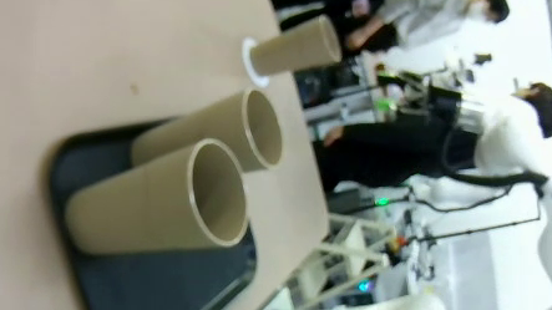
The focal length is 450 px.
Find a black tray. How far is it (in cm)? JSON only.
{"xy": [150, 301], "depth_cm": 49.9}
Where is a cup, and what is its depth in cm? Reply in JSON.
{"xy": [177, 202], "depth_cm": 33.2}
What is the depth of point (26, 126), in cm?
39.0
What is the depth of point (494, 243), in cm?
273.7
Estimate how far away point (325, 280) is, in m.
2.501
